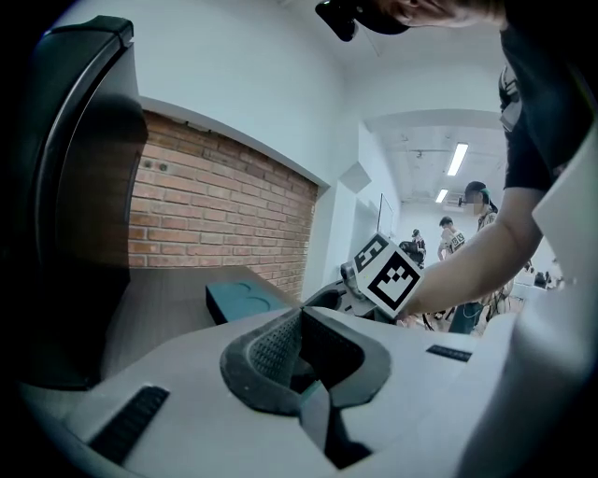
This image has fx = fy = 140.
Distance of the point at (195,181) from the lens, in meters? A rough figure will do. ~0.54 m
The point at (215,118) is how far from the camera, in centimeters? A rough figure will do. ~43 cm
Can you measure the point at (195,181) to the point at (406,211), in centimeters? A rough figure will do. ~592 cm
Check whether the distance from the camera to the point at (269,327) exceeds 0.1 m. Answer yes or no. no
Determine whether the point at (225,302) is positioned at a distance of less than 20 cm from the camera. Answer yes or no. no
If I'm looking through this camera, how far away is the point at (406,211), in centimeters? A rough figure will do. ~441 cm
